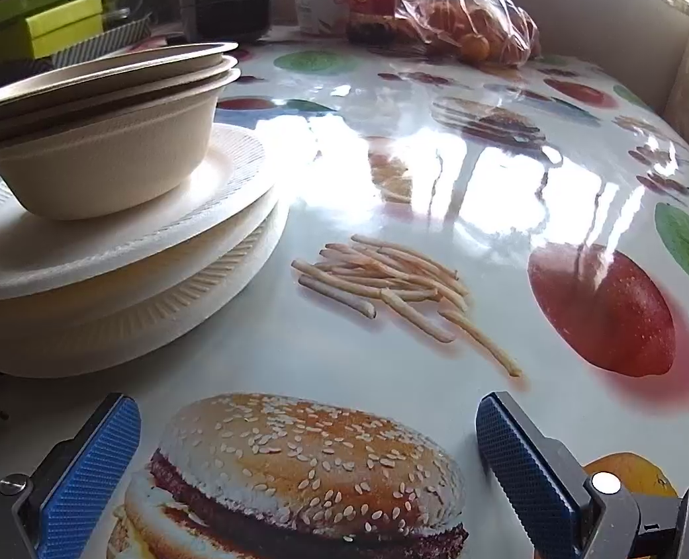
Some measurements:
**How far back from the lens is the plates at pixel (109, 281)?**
roughly 10 centimetres

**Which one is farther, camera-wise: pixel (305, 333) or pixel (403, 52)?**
pixel (403, 52)

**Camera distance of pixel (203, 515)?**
roughly 9 centimetres

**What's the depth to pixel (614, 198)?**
roughly 23 centimetres

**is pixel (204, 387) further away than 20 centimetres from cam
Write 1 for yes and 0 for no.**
0

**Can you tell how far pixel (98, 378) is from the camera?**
roughly 12 centimetres

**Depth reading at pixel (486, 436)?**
roughly 11 centimetres

